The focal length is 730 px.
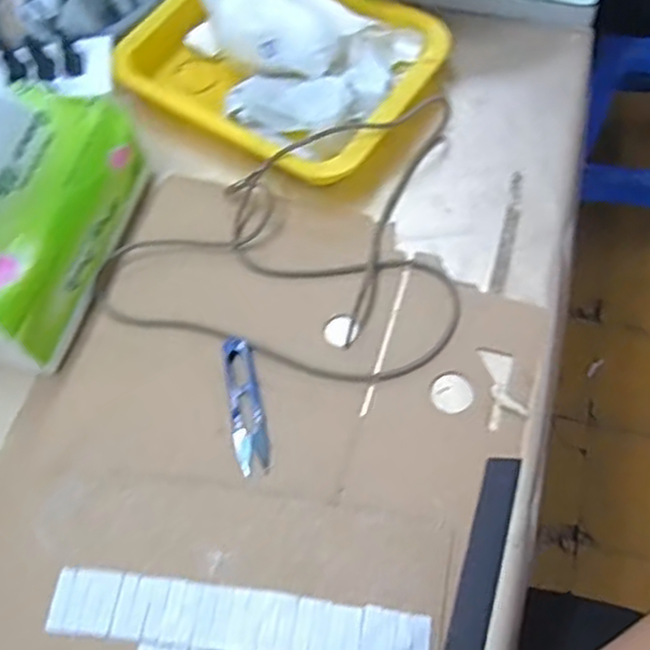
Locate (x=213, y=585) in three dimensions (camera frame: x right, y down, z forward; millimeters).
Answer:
(-70, 164, 468)

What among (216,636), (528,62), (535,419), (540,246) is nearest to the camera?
(216,636)

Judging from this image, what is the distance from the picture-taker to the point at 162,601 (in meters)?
0.468

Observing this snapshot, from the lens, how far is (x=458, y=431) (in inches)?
19.78

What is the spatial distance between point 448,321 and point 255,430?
162 millimetres

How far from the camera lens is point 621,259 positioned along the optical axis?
1317mm

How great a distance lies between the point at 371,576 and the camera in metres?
0.461

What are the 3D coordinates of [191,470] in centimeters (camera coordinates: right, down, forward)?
(-9.1, 9.9, 50.5)

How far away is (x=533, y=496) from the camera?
1.582 feet

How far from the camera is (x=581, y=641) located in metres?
0.607

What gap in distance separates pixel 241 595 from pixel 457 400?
192 mm

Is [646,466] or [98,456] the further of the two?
[646,466]

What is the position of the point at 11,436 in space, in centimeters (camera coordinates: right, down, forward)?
(-22.6, 8.0, 53.9)

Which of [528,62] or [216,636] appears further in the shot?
[528,62]

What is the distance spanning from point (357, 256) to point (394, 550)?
8.64 inches

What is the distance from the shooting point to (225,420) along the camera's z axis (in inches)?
20.45

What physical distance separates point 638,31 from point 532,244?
0.642 m

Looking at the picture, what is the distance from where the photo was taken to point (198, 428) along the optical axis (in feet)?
1.703

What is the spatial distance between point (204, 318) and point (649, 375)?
96.2cm

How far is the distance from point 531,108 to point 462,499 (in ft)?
1.132

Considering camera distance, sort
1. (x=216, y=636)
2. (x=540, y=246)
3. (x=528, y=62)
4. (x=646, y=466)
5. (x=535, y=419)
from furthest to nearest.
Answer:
(x=646, y=466) > (x=528, y=62) > (x=540, y=246) > (x=535, y=419) > (x=216, y=636)

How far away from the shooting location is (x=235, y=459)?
0.506 meters

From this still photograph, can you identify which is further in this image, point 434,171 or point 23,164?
point 434,171
